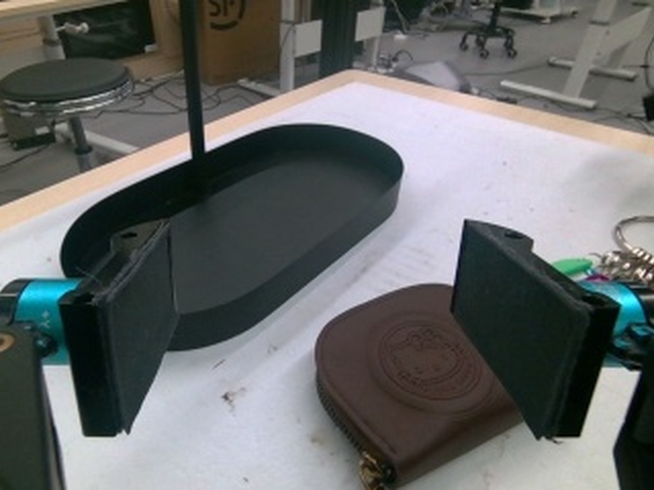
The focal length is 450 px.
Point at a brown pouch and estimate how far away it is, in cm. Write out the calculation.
Position in the image: (415, 401)
Endpoints: (365, 304), (448, 461)
Apparent size = sqrt((448 - 365)^2 + (461 - 304)^2) = 178 px
Physical size: about 8.5 cm
Depth = focal length * physical size / apparent size = 450 * 8.5 / 178 = 21.5 cm
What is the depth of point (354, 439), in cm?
20.1
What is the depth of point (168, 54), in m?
2.698
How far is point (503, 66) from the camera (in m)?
2.844
